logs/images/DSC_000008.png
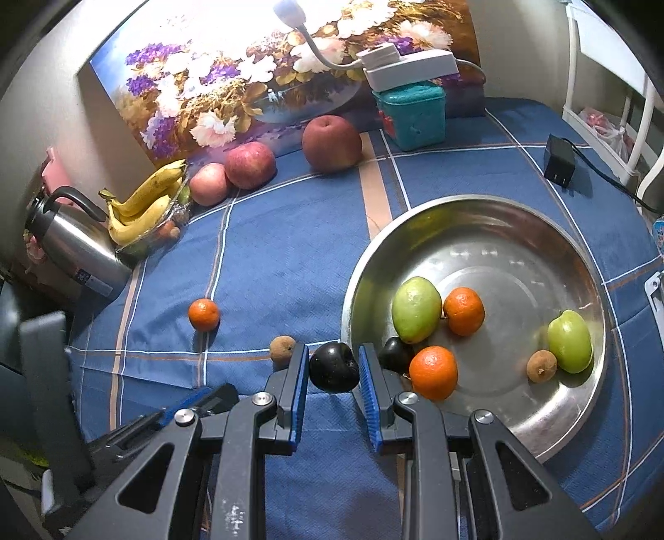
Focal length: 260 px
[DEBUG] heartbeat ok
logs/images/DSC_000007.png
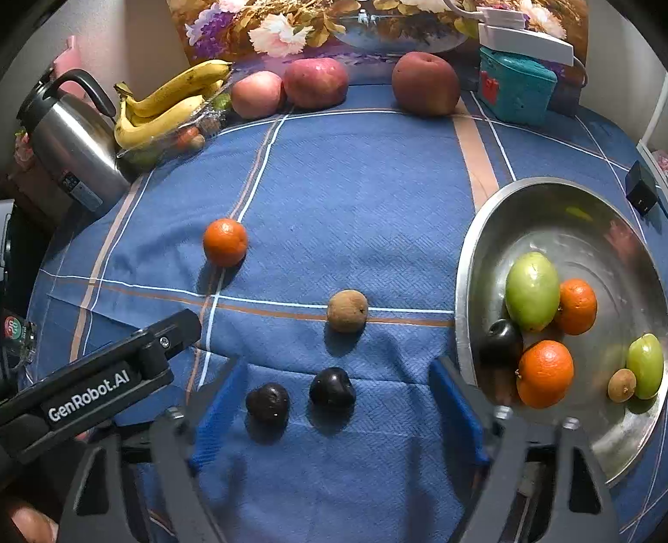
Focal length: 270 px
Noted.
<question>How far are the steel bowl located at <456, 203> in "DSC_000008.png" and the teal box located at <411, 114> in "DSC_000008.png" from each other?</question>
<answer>approx. 5.4 inches</answer>
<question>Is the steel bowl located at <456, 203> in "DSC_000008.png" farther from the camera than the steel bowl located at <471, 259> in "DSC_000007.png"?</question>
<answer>yes</answer>
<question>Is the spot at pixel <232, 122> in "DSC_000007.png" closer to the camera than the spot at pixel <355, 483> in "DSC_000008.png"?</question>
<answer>no</answer>
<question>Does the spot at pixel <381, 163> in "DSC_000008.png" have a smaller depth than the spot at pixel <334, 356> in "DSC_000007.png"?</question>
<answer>no</answer>
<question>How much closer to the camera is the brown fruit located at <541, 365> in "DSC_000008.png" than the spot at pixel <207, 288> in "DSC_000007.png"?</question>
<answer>2.5 inches</answer>
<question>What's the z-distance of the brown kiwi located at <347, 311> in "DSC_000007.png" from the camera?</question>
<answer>approx. 5.8 inches</answer>
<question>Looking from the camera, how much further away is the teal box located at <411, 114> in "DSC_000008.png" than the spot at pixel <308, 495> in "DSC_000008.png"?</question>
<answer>approx. 3.3 inches</answer>
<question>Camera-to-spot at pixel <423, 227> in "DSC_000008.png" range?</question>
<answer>approx. 8.5 inches</answer>
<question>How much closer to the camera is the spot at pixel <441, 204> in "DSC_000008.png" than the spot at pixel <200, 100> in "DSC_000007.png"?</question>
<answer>1.9 inches</answer>
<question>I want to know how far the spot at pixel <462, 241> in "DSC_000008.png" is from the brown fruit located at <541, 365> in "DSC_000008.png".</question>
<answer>approx. 5.3 inches</answer>
